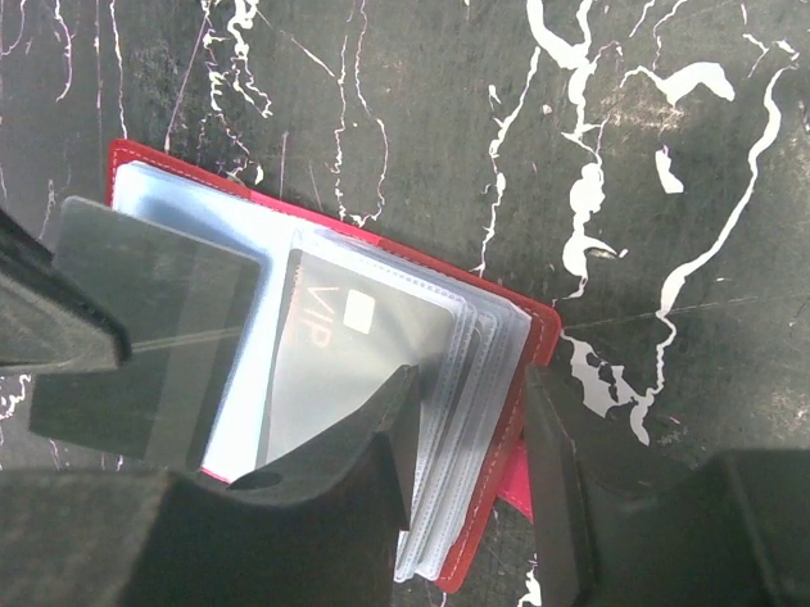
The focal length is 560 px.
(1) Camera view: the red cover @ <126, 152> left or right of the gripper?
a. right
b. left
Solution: b
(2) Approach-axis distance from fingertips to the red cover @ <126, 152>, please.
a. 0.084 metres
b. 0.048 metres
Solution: a
